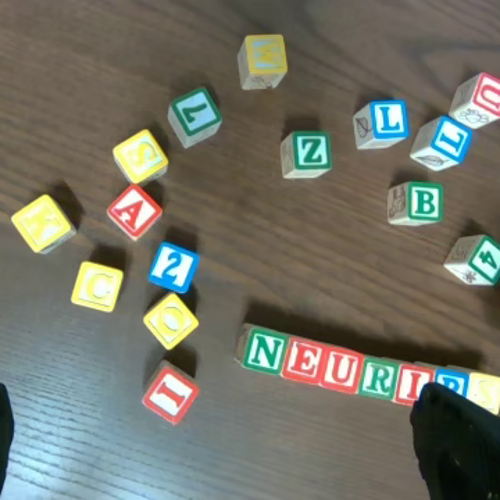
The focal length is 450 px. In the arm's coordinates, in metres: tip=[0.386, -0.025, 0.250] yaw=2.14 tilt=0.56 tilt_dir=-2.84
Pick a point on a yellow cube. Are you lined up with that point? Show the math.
Yellow cube: pixel (170, 320)
Spot straight below the gripper: (153, 324)
Offset right in the picture ≈ 0.012 m
Offset up in the picture ≈ 0.003 m
Picture right, in the arm's axes = (cos(yaw), sin(yaw)) = (cos(2.14), sin(2.14)) = (-0.539, 0.842)
Picture up, in the arm's axes = (-sin(yaw), cos(yaw)) = (-0.842, -0.539)
Move = offset right × picture right + offset up × picture up = 0.012 × (-0.539, 0.842) + 0.003 × (-0.842, -0.539) = (-0.009, 0.008) m
New position = tip + move = (0.386, -0.025) + (-0.009, 0.008) = (0.377, -0.017) m
Distance to move = √((-0.009)² + 0.008²) = 0.012 m
Lined up (within 0.02 m)? 0.012 < 0.02, so yes
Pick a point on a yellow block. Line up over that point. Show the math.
Yellow block: pixel (99, 279)
Spot straight below the gripper: (153, 324)
Offset right in the picture ≈ -0.039 m
Offset up in the picture ≈ 0.031 m
Picture right, in the arm's axes = (cos(yaw), sin(yaw)) = (cos(2.14), sin(2.14)) = (-0.539, 0.842)
Picture up, in the arm's axes = (-sin(yaw), cos(yaw)) = (-0.842, -0.539)
Move = offset right × picture right + offset up × picture up = -0.039 × (-0.539, 0.842) + 0.031 × (-0.842, -0.539) = (-0.005, -0.050) m
New position = tip + move = (0.386, -0.025) + (-0.005, -0.050) = (0.381, -0.075) m
Distance to move = √((-0.005)² + (-0.050)²) = 0.050 m
Already lined up (within 0.02 m)? 0.050 ≥ 0.02, so no
